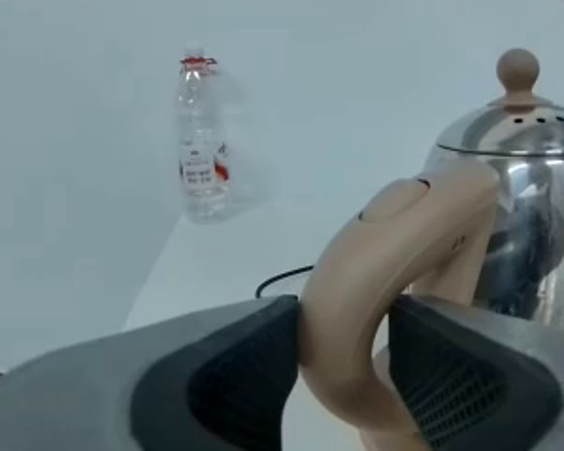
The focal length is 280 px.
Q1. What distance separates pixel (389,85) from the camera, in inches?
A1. 20.2

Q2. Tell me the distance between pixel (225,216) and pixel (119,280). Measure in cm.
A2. 34.9

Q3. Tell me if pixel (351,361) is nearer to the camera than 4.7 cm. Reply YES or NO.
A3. NO

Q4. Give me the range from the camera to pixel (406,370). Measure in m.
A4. 0.089

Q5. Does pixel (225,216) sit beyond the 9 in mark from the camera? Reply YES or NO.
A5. YES

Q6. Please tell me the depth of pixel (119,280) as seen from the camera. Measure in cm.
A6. 68.4

